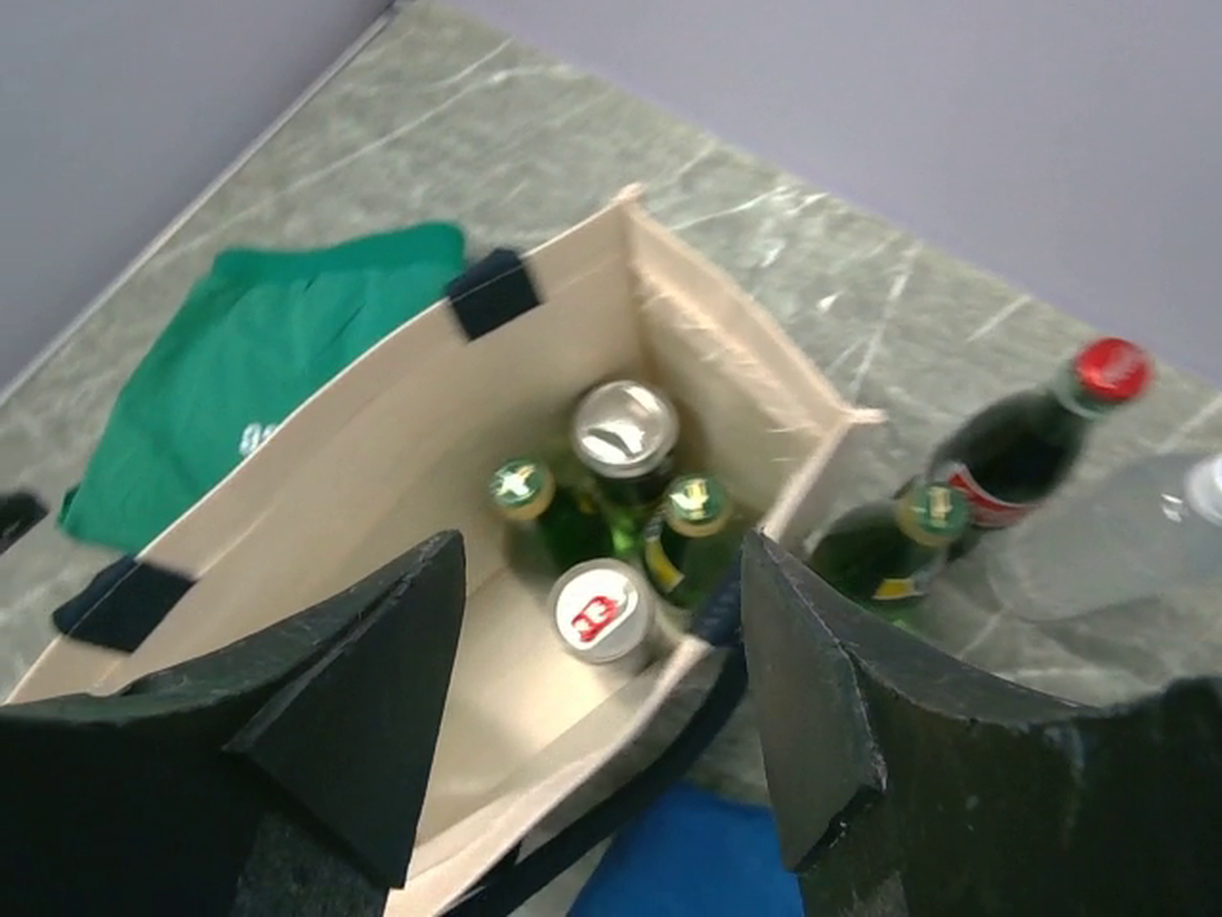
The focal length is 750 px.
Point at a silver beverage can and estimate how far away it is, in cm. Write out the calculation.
Position in the image: (600, 602)
Edges: (548, 603), (654, 618)
Size in the image = sqrt((654 - 548)**2 + (618 - 603)**2) = 107 px
True size ~ 5.5 cm
Distance = focal length * true size / size in the image = 750 * 5.5 / 107 = 38.6 cm
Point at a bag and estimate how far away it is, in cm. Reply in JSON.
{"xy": [379, 463], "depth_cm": 34.9}
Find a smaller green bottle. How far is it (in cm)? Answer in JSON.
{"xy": [558, 526], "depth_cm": 38.9}
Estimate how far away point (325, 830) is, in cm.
8.3
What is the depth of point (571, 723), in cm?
48.8
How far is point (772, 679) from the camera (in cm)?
11.0
